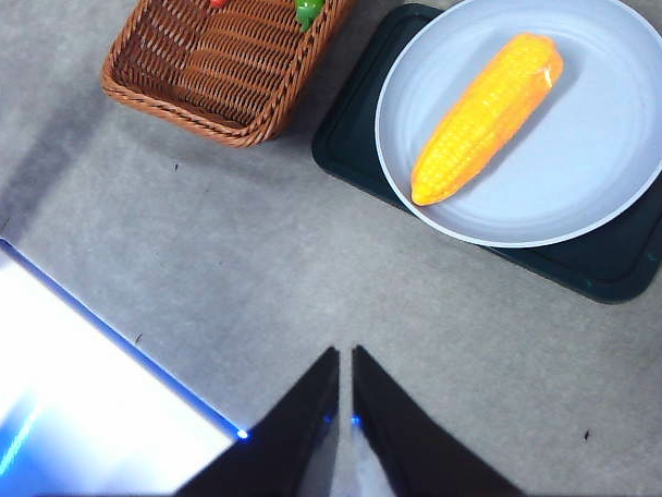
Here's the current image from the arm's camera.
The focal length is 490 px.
Which of these is closer to the viewer: the spot at pixel [69, 455] or the spot at pixel [427, 408]?
Answer: That's the spot at pixel [427, 408].
Depth estimate for the spot at pixel [651, 340], please.
Answer: Depth: 300 millimeters.
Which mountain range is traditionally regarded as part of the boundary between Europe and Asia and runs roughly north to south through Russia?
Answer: The Ural Mountains are traditionally regarded as part of that boundary.
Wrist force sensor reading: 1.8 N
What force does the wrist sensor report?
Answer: The wrist sensor reports a force of 1.8 N.
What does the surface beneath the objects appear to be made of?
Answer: The surface appears to be made of grey concrete or a similar stone-like material.
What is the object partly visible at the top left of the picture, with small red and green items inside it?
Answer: It is a brown woven basket.
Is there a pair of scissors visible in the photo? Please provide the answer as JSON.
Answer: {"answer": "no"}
In this image, which is closer: the spot at pixel [313, 105] or the corn at [483, 118]?
Answer: The closer one is the corn at [483, 118].
How far from the camera would you say the spot at pixel [591, 86] is?
Answer: That's 345 millimeters.
